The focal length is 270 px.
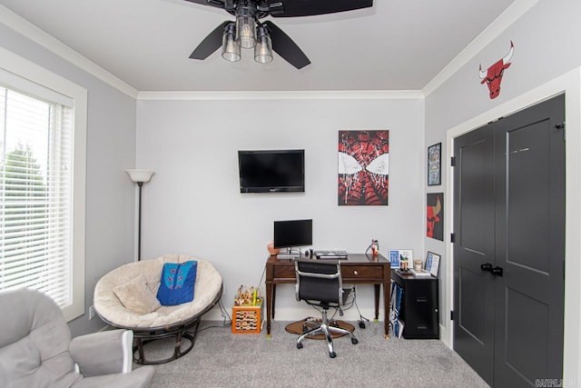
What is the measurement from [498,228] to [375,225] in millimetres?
1403

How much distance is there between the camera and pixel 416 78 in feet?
9.52

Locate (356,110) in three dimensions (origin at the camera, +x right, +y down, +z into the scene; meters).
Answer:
(0.81, -1.03, 3.30)

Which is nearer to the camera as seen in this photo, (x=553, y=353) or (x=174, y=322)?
(x=553, y=353)

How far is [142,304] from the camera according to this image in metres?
2.60

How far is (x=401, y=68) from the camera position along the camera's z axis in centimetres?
267

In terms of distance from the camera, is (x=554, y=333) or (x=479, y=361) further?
(x=479, y=361)

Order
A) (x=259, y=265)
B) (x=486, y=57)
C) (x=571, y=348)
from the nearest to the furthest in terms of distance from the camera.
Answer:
(x=571, y=348) < (x=486, y=57) < (x=259, y=265)

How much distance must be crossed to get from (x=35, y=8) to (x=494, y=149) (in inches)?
136

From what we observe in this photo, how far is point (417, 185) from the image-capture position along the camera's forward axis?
327cm

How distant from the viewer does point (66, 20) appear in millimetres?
1971

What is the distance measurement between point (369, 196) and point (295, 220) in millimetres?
949

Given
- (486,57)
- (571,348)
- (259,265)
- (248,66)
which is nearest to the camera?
(571,348)

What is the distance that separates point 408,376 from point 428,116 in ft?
8.80

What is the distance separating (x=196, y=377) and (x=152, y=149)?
2.55m

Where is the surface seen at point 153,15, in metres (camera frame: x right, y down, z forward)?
(-0.97, -1.27, 1.90)

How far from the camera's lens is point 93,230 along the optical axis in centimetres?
269

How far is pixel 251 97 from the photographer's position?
3301mm

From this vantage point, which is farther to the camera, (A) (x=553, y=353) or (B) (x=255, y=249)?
(B) (x=255, y=249)

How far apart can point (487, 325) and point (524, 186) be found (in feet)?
3.73

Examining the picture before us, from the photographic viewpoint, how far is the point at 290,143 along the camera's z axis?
3.32m

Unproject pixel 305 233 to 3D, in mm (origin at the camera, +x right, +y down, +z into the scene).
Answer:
(179, 467, 3188)

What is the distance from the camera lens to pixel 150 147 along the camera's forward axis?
334cm
